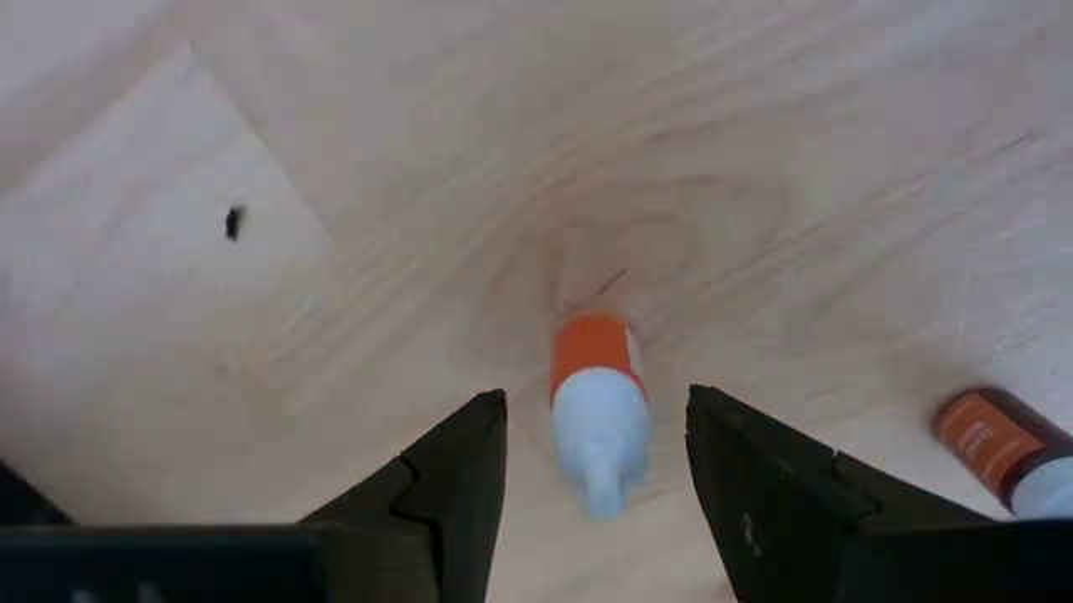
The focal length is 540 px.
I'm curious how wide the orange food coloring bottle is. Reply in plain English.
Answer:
Around 0.017 meters, I'd say.
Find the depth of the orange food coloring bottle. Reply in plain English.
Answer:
That's 0.096 meters.
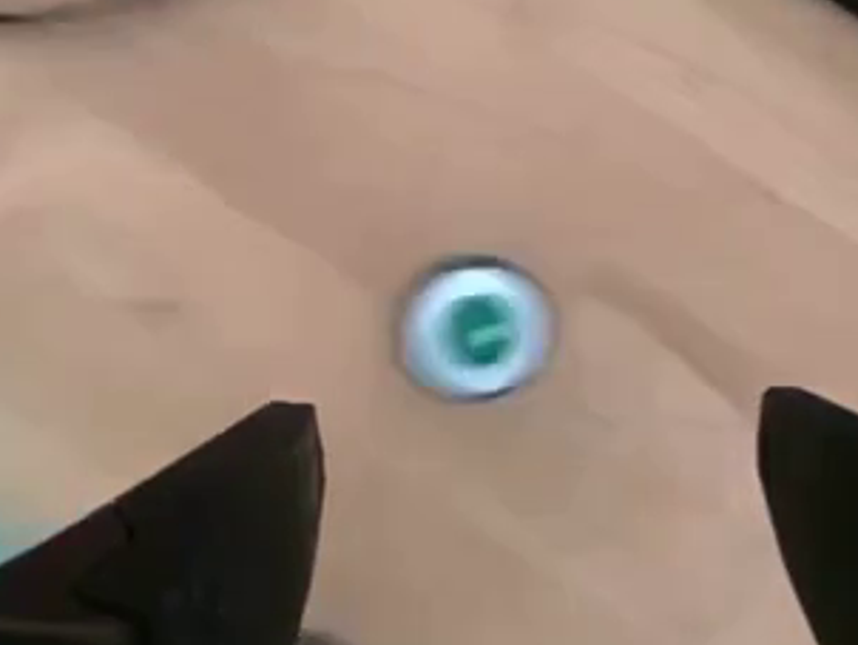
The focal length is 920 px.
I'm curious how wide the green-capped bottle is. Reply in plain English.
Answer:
Around 0.046 meters, I'd say.
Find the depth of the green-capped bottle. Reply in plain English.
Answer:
That's 0.279 meters.
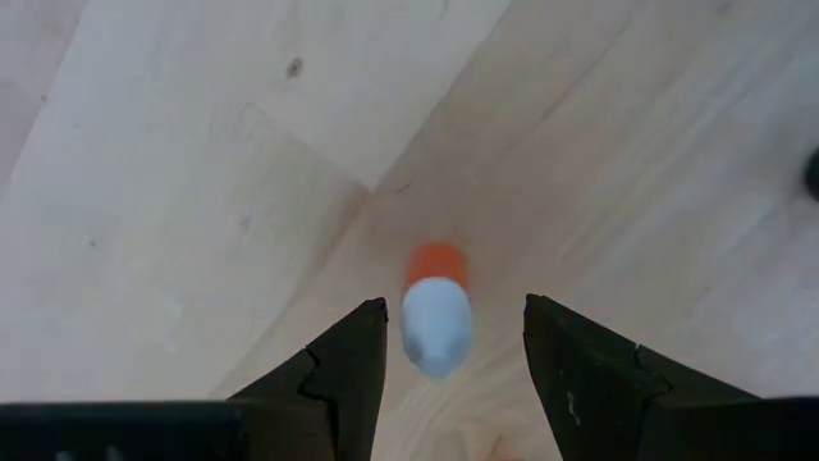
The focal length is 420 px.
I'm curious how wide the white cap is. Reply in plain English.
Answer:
Around 0.018 meters, I'd say.
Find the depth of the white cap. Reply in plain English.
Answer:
That's 0.105 meters.
